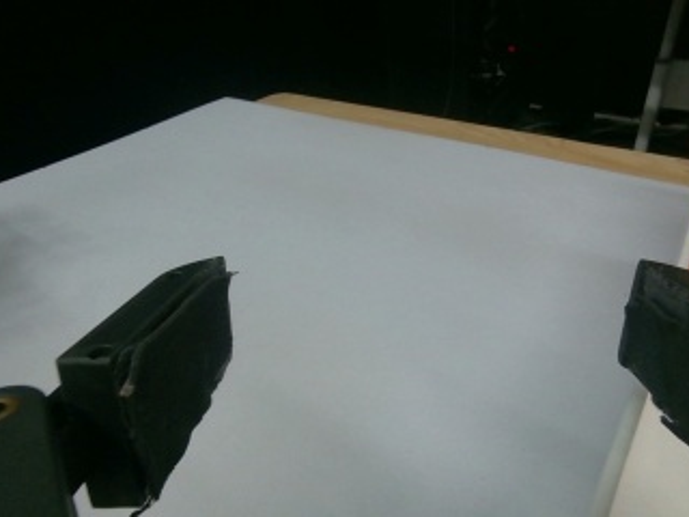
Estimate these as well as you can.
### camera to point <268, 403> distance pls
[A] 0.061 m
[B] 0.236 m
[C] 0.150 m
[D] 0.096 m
B

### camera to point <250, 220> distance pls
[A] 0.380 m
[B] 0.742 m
A

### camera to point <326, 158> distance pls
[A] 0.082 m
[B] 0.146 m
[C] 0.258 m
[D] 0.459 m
D

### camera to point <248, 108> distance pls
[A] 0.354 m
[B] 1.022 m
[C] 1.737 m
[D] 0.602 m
D

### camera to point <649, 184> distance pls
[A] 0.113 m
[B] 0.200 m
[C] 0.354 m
C

